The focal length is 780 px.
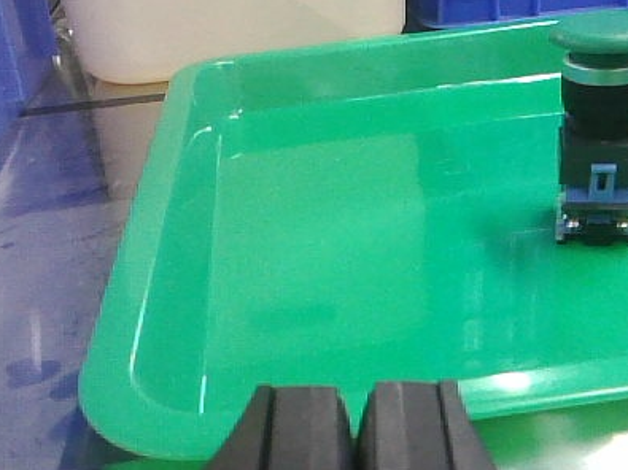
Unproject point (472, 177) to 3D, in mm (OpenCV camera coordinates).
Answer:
(71, -26, 349)

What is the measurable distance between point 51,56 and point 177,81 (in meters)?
0.181

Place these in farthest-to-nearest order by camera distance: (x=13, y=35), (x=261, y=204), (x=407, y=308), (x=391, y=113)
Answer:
(x=13, y=35) → (x=391, y=113) → (x=261, y=204) → (x=407, y=308)

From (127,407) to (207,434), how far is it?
23 millimetres

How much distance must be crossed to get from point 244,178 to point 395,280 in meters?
0.120

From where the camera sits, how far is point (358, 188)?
0.351 meters

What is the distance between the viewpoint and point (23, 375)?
0.838ft

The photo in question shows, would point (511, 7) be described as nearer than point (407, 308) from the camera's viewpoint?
No

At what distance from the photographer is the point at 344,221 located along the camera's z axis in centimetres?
32.2

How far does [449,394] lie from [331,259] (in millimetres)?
193

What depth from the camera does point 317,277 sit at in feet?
0.934

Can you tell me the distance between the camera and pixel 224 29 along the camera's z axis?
20.00 inches

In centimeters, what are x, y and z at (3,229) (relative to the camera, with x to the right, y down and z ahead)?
(-13.5, -0.2, 35.3)

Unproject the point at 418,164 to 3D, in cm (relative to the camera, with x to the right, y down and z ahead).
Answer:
(5.0, -3.3, 36.9)

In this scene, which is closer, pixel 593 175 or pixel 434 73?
pixel 593 175

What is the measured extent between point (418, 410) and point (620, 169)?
0.193 metres

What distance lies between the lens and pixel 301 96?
0.452 metres

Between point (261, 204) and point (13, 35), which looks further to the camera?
point (13, 35)

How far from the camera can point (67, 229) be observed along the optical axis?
1.138ft

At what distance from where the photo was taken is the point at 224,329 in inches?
10.34

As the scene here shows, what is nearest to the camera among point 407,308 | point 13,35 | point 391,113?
point 407,308

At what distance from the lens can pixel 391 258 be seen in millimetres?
291

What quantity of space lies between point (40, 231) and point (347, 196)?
0.134 m
